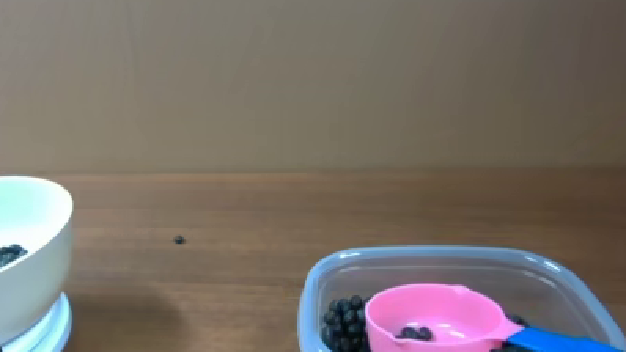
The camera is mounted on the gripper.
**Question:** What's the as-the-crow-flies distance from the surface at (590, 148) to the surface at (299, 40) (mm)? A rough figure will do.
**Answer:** 358 millimeters.

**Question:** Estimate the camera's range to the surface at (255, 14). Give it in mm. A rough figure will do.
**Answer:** 561 millimeters.

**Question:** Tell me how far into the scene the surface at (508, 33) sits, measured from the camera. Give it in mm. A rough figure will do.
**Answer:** 572 millimeters.

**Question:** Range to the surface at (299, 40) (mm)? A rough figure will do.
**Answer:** 573 millimeters.

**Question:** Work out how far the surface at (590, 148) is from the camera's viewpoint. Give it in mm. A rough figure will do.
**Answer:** 628 millimeters.

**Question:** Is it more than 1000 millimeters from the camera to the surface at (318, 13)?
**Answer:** No.

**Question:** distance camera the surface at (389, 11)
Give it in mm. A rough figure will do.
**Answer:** 561 millimeters.

